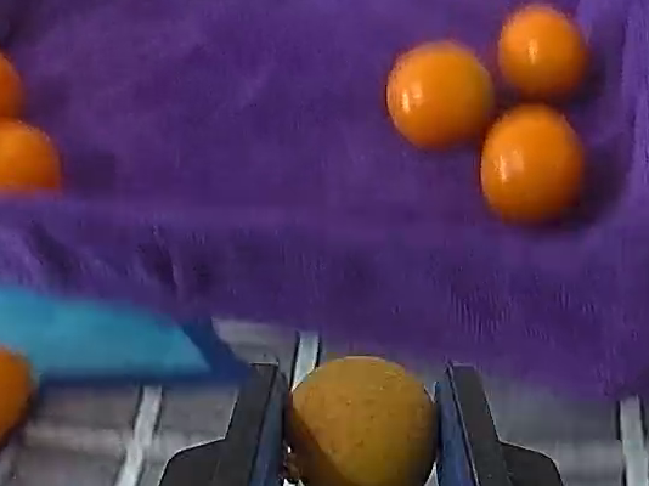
The orange oval fruit at pixel (x=438, y=86) appears at a camera distance of 23.3 centimetres.
From the image, the width of the orange oval fruit at pixel (x=438, y=86) is estimated at 3.5 centimetres.
The purple towel at pixel (x=201, y=65) appears at a camera distance of 30.5 centimetres.
